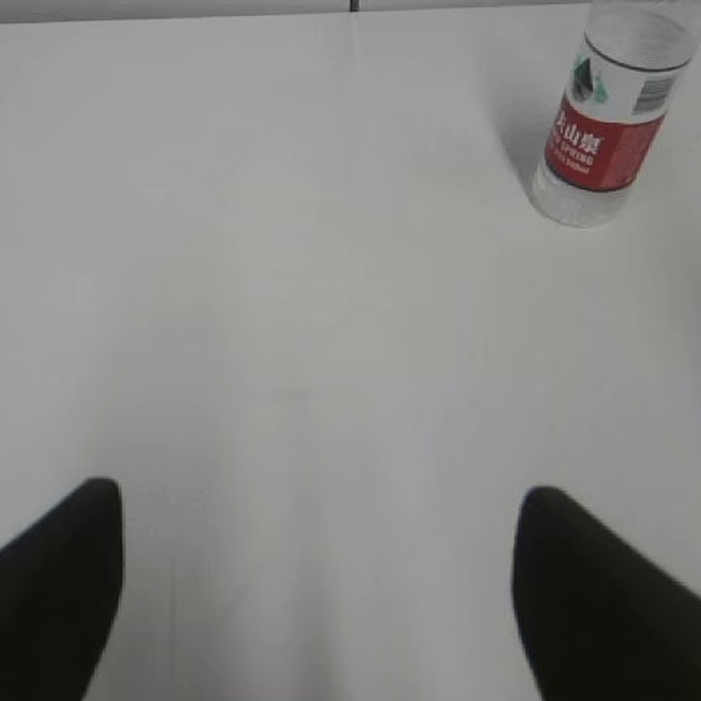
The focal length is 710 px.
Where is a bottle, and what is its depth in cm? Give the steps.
Pixel: (638, 47)
Opposite edges: (570, 80), (660, 122)
Apparent size = √((660 - 570)² + (122 - 80)²) = 99 px
Actual size ≈ 5.5 cm
Distance from the camera = focal length × actual size / apparent size = 710 × 5.5 / 99 = 39.4 cm
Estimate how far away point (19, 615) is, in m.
0.081
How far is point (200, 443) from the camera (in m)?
0.376
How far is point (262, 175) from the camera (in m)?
0.508
